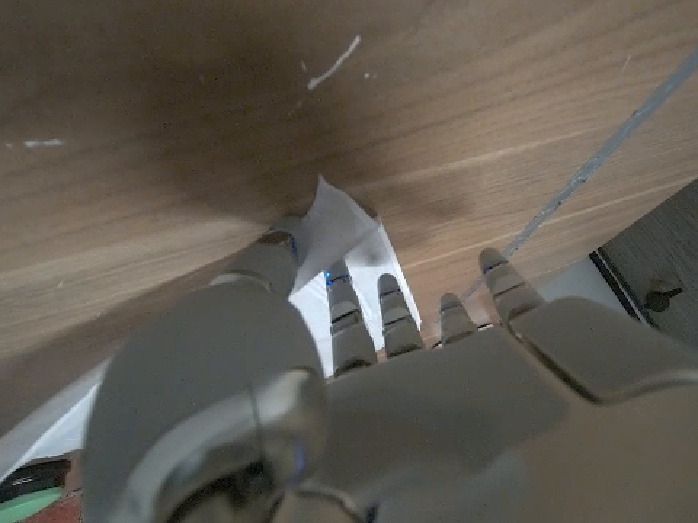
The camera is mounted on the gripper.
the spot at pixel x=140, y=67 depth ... 7 cm
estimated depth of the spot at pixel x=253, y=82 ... 8 cm
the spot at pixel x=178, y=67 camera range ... 7 cm
